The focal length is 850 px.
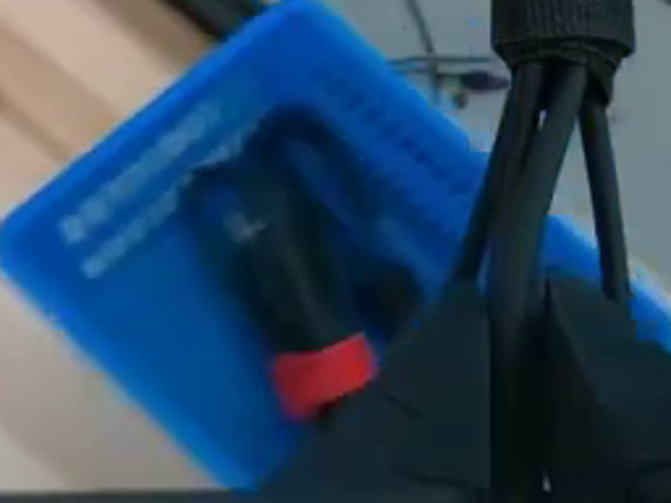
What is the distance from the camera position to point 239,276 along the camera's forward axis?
0.854 ft

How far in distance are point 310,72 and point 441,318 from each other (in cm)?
18.4

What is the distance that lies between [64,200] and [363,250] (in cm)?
9.4

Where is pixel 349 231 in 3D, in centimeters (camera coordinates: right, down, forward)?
(0.5, -0.7, 27.4)

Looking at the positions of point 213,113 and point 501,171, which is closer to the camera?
point 501,171

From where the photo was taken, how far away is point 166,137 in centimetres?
24.0

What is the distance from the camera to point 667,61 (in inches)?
54.45

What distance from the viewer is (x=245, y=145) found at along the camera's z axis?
26.9cm

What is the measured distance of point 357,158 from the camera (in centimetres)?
27.4

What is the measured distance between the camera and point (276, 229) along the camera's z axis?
0.822 ft

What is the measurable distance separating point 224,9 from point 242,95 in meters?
0.05

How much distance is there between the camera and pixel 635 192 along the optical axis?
4.263ft

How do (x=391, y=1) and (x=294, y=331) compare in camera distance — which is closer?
(x=294, y=331)

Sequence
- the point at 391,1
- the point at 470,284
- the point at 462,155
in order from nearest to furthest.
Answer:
the point at 470,284, the point at 462,155, the point at 391,1

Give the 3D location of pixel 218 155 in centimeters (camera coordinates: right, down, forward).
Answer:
(-3.6, -3.0, 26.8)

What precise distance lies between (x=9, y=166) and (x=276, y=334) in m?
0.10

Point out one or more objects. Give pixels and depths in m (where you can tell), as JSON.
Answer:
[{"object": "bin", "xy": [150, 216], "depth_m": 0.263}, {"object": "bundled black USB cable", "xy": [538, 6]}]

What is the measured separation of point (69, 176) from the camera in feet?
0.73
